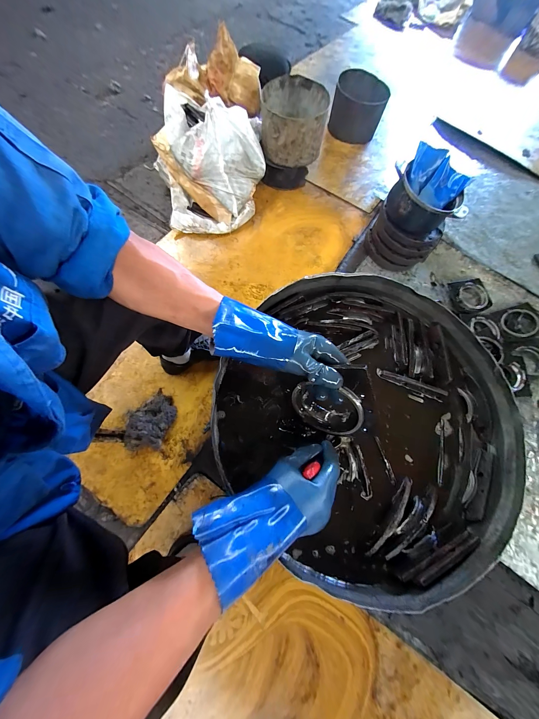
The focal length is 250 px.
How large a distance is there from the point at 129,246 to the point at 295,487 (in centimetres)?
36.4

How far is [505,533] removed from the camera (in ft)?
1.30

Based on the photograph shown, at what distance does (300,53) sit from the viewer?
4.998ft

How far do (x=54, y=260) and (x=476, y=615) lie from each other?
1184 mm

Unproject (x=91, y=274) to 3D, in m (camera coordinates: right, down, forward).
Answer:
(-0.213, -0.101, 0.297)

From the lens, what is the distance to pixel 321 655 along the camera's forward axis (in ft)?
2.13

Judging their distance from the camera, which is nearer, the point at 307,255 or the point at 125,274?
the point at 125,274

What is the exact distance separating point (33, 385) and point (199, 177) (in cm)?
106.9

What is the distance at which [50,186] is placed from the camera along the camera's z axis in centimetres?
23.4

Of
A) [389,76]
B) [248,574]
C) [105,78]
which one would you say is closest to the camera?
[248,574]

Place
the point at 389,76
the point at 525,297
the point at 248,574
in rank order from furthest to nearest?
the point at 389,76 > the point at 525,297 > the point at 248,574

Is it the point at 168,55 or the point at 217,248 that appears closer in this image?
the point at 217,248

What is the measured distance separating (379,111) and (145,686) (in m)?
1.91

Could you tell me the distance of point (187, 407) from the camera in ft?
2.71

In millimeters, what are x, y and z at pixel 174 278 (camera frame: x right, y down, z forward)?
(-128, -109, 333)

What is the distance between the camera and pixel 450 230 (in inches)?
45.99

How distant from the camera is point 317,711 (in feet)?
2.02

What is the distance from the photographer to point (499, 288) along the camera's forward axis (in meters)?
1.04

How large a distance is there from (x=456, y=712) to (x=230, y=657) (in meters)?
0.59

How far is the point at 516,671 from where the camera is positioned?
24.80 inches

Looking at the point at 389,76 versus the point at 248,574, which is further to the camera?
the point at 389,76

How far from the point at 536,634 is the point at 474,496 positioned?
2.000 feet

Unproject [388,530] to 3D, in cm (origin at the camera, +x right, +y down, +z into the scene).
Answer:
(19.9, 28.5, 41.1)
